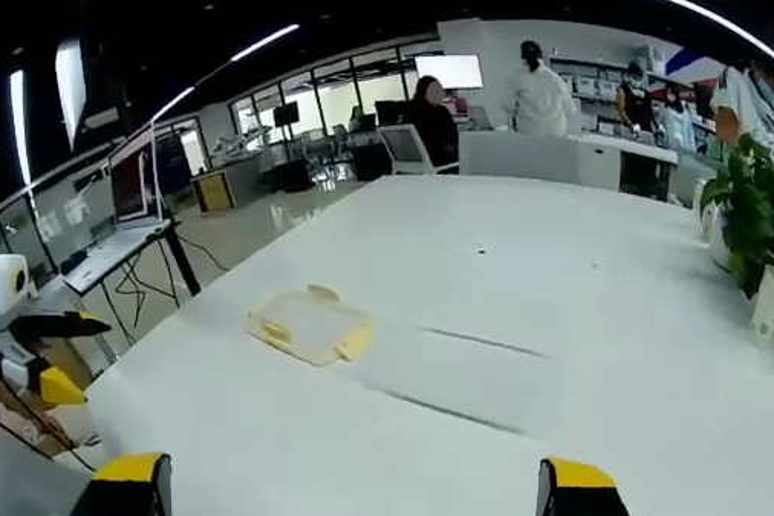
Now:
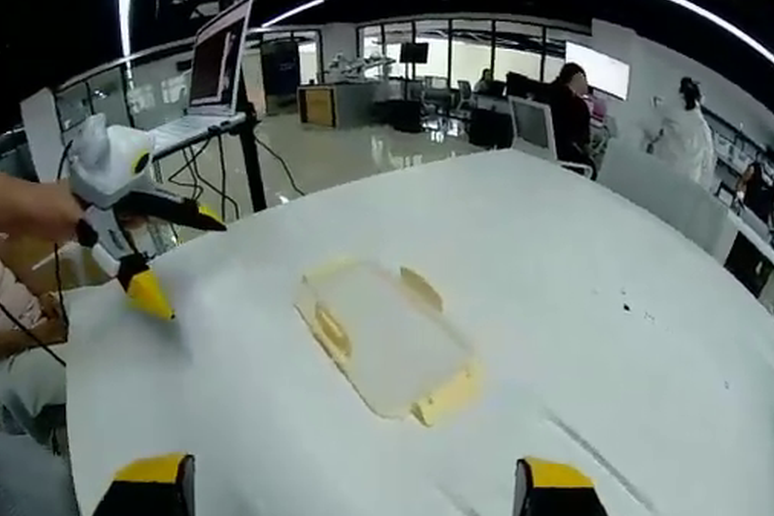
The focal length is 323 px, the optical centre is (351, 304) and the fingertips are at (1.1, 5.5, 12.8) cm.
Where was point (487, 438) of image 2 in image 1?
[390, 353]
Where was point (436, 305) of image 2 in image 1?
[335, 299]
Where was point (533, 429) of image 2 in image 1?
[417, 339]
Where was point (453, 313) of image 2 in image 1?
[347, 300]
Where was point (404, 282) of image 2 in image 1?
[312, 294]
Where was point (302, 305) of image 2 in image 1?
[251, 329]
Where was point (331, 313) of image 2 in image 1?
[272, 321]
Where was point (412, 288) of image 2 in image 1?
[318, 296]
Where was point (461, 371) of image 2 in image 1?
[359, 325]
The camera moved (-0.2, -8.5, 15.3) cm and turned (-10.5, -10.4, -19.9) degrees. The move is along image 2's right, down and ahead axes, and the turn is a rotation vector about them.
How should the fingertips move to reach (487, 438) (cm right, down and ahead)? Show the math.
In image 1: (390, 353)
Lens distortion: too large to triangulate
Estimated depth ≈ 20.6 cm
Right of the camera ≈ 9.9 cm
Down from the camera ≈ 9.8 cm
From the fingertips = (right, down, depth) − fingertips = (9.9, 9.8, 20.6) − (1.1, 5.5, 12.8) = (8.8, 4.3, 7.8) cm
Is that point where the fingertips would close? no
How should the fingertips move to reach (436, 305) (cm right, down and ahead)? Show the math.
In image 1: (335, 299)
Lens distortion: small
Corrected for the turn = (335, 299) rotated by (10.5, 10.4, 19.9) degrees = (406, 245)
Parallax in y = 245 − 305 = -60 px
Pixels from centre = 245 − 304 = -59 px
Depth = (focal length × move down − pixels from centre × move ahead) ÷ parallax = (323 × (-8.5) − (-59) × 15.3) ÷ (-60) = (-2745.5 − (-902.7)) ÷ (-60) = -1842.8 ÷ (-60) = 30.7 cm
Right of the camera ≈ 8.3 cm
Down from the camera ≈ 0.1 cm
From the fingertips = (right, down, depth) − fingertips = (8.3, 0.1, 30.7) − (1.1, 5.5, 12.8) = (7.2, -5.4, 17.9) cm
Is that point where the fingertips would close? no
